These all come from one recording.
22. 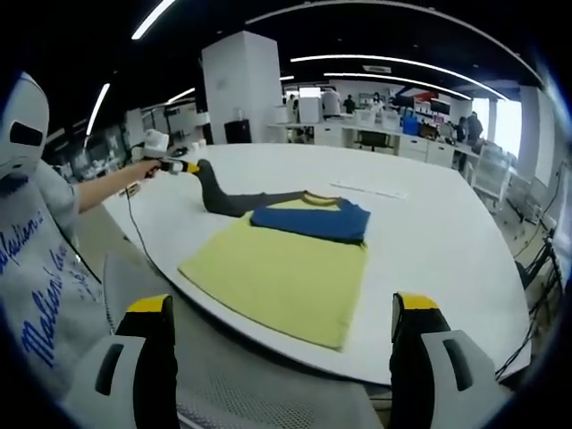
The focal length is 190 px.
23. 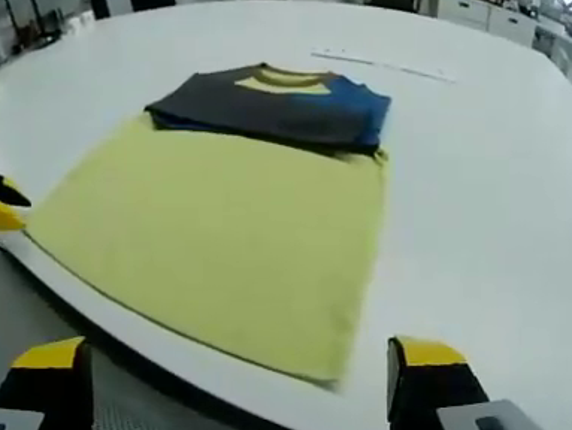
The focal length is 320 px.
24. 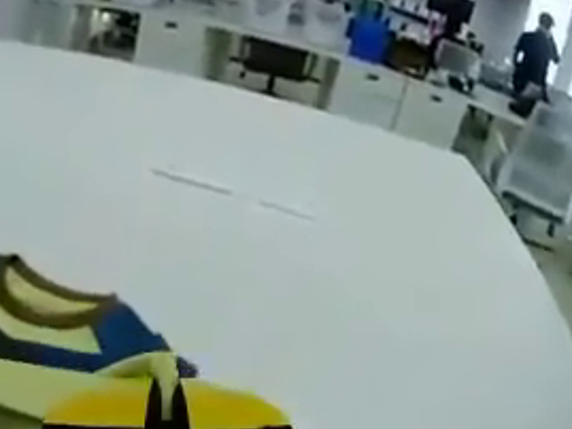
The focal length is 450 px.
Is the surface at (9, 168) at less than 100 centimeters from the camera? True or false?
true
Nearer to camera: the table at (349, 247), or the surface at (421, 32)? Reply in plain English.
The table at (349, 247), it seems.
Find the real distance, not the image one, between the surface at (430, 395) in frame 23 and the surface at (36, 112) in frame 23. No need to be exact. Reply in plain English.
Just about 77 centimeters.
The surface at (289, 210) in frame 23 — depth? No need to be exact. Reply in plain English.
About 29 centimeters.
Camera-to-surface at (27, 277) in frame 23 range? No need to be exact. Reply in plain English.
Looks like 25 centimeters.
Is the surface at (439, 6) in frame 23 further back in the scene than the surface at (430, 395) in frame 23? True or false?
true
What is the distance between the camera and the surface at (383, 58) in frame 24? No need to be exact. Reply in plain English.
The surface at (383, 58) in frame 24 sits about 249 centimeters away.
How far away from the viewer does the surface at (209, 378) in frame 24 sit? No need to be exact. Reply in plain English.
It's about 38 centimeters away.
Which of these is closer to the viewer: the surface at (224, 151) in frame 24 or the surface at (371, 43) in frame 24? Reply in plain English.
The surface at (224, 151) in frame 24.
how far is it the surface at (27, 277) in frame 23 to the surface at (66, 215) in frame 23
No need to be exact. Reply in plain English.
My estimate is 9 centimeters.
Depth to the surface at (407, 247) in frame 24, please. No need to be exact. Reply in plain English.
Maybe 70 centimeters.
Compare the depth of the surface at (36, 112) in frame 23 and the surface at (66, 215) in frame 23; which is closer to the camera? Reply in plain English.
Pretty sure it's the surface at (66, 215) in frame 23.
